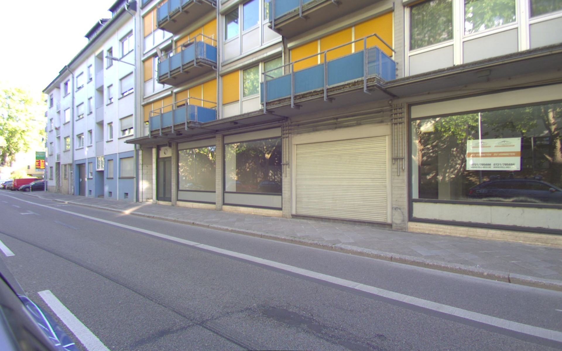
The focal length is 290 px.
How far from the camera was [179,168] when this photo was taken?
1593cm

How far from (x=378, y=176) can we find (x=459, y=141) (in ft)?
20.6

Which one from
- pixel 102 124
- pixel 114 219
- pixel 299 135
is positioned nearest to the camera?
pixel 299 135

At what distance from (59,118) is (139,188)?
2410 centimetres

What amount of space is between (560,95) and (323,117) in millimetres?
5605

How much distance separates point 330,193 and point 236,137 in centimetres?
512

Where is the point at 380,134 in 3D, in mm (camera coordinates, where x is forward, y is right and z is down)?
(8370, 2965, -1102)

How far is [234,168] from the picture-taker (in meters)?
13.6

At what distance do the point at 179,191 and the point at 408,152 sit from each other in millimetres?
11753

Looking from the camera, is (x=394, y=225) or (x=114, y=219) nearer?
(x=394, y=225)

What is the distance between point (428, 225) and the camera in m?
7.47

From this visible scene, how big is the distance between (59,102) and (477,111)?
1632 inches

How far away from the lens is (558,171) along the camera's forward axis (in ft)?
52.3

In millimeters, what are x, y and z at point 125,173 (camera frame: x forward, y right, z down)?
(20509, -10636, -73)

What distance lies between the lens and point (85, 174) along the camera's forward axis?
2753 centimetres

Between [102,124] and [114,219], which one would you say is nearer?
[114,219]

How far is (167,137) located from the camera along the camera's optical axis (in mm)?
15105

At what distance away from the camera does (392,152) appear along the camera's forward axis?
8117mm

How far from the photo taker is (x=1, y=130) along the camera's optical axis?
7159 centimetres

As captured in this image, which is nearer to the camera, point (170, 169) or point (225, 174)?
point (225, 174)

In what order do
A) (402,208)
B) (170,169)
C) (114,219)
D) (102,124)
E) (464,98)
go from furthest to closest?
(102,124), (170,169), (114,219), (402,208), (464,98)

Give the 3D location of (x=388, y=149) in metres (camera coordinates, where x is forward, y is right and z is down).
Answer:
(8.18, 3.13, -0.70)

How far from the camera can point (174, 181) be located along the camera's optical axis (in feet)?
51.8
